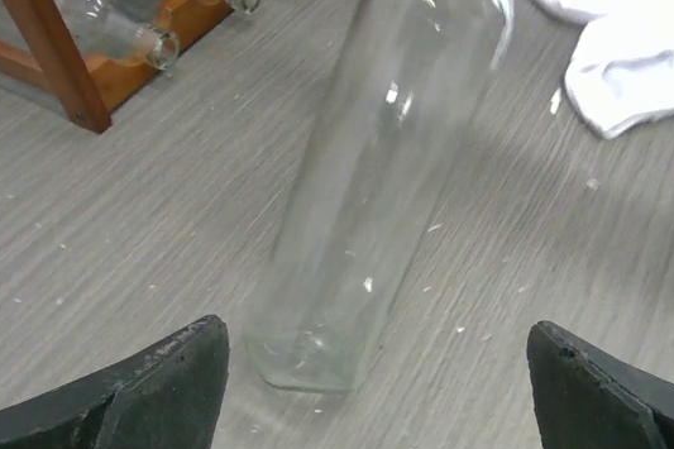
Prompt: Do I correct left or right to get aligned with the bottle at (297, 338)?
Response: left

Prompt: What advance is still needed to bring the fingertips level with the bottle at (297, 338)?
Response: 8.9 cm

